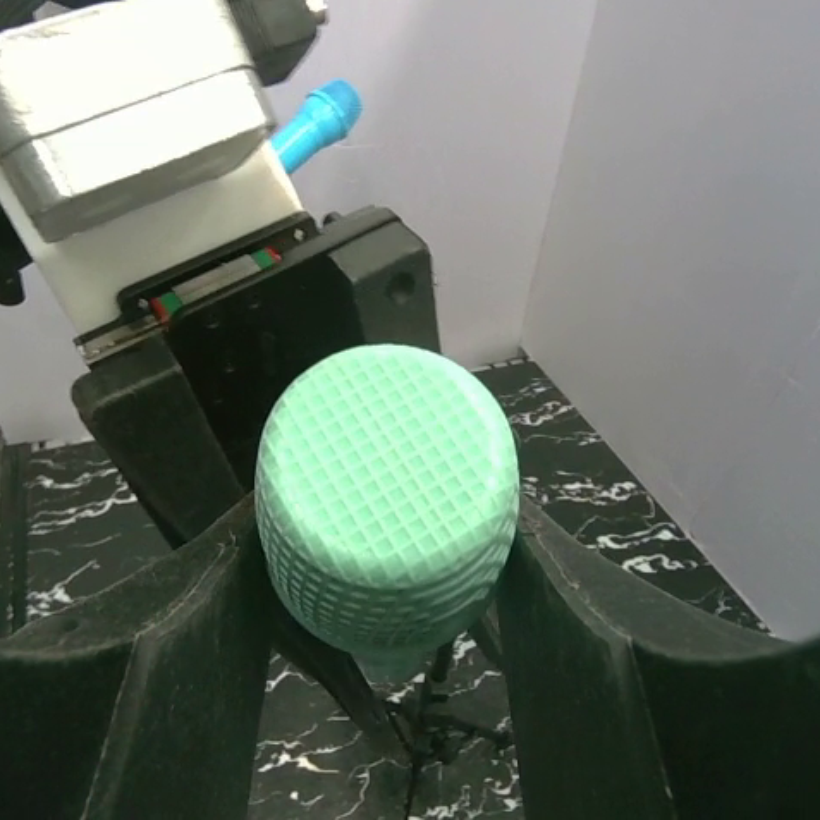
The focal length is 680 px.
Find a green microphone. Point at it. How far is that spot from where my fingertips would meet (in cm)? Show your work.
Where the fingertips would meet: at (389, 504), depth ≈ 14.9 cm
Green microphone: at (385, 483), depth ≈ 10.1 cm
Ahead = object depth - fingertip depth = 10.1 - 14.9 = -4.8 cm
Right of the fingertips ≈ 0.0 cm
Down from the fingertips ≈ -0.9 cm
Distance = √(ahead² + right² + down²) = √((-4.8)² + 0.0² + (-0.9)²) = 4.9 cm
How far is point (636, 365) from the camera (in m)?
0.83
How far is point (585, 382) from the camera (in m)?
0.94
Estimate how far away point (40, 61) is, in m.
0.10
